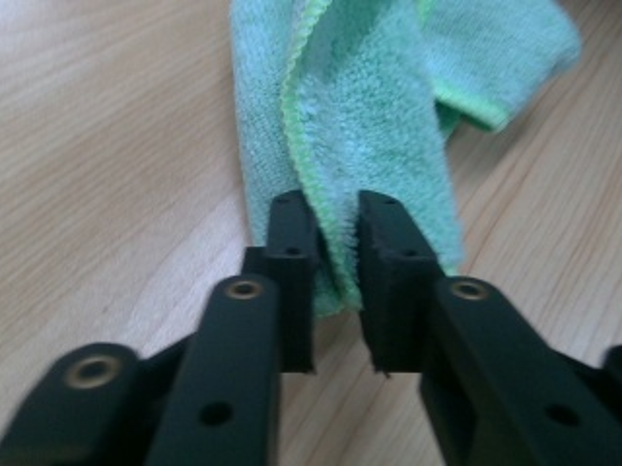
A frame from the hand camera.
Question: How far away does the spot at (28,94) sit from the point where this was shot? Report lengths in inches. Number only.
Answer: 5.5

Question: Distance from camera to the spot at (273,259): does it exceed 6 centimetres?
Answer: yep

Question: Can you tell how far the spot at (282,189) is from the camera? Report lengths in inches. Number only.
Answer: 4.3

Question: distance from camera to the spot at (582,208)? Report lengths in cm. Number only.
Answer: 15.2

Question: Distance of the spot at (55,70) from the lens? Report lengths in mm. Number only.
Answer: 144

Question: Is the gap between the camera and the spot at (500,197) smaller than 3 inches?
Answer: nope

